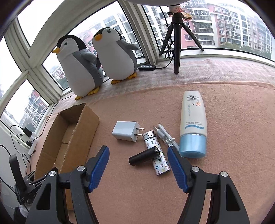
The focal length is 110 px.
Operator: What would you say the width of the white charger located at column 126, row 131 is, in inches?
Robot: 2.0 in
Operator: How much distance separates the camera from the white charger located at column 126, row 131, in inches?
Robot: 7.8 in
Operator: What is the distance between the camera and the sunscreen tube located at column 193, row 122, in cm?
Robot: 15.1 cm
